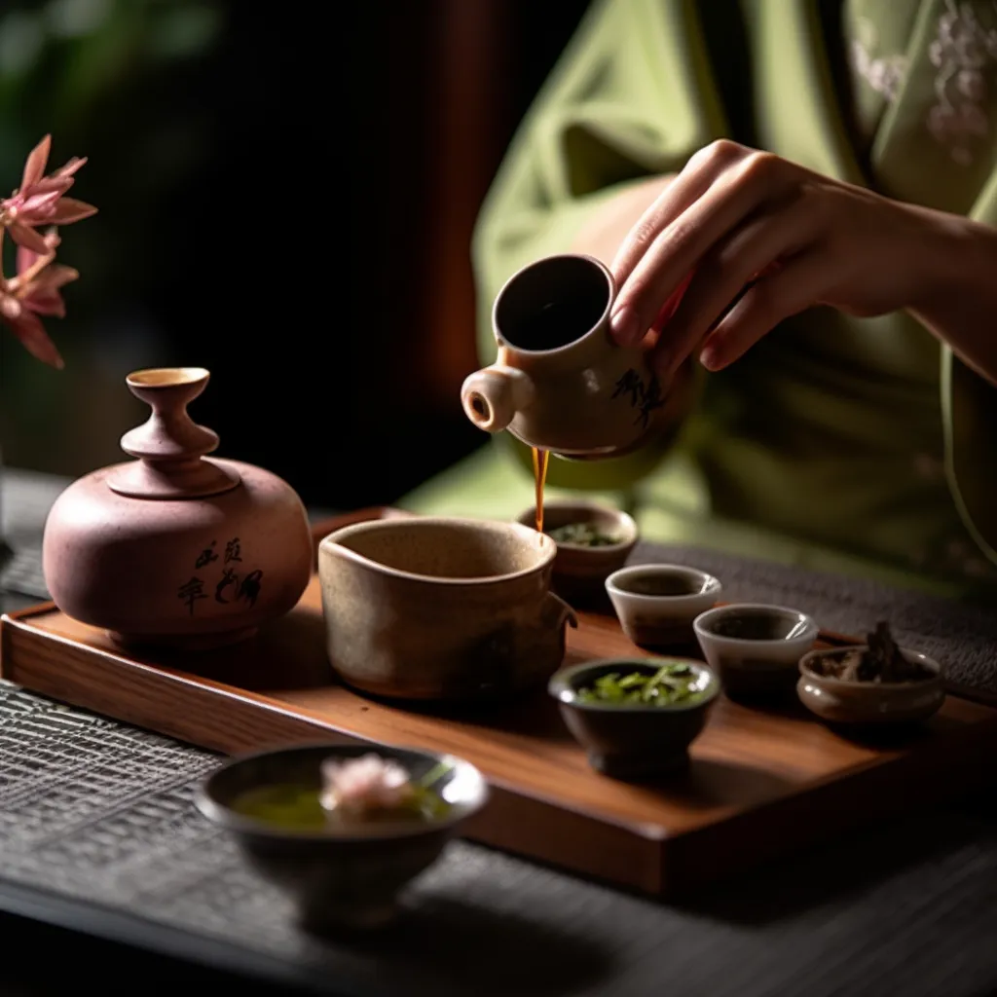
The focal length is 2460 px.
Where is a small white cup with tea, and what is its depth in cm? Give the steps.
Pixel: (661, 603)
Opposite edges: (612, 604), (719, 597)
Size in the image = √((719 - 612)² + (604 - 597)²) = 107 px
Real size ≈ 4.7 cm
Depth = focal length · real size / size in the image = 2460 · 4.7 / 107 = 108.1 cm
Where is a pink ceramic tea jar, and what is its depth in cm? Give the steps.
Pixel: (176, 533)
Opposite edges: (79, 479), (296, 603)
Size in the image = √((296 - 79)² + (603 - 479)²) = 250 px
Real size ≈ 10.8 cm
Depth = focal length · real size / size in the image = 2460 · 10.8 / 250 = 106.3 cm
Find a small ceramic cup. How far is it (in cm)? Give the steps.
Pixel: (340, 854)
Opposite edges: (197, 805), (450, 837)
Size in the image = √((450 - 197)² + (837 - 805)²) = 255 px
Real size ≈ 8.9 cm
Depth = focal length · real size / size in the image = 2460 · 8.9 / 255 = 85.9 cm
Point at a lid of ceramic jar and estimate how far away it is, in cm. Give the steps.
Pixel: (170, 441)
Opposite edges: (165, 367), (174, 498)
Size in the image = √((174 - 165)² + (498 - 367)²) = 131 px
Real size ≈ 5.7 cm
Depth = focal length · real size / size in the image = 2460 · 5.7 / 131 = 107.0 cm
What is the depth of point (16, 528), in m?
1.352
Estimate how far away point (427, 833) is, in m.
0.852
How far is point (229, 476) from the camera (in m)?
1.084
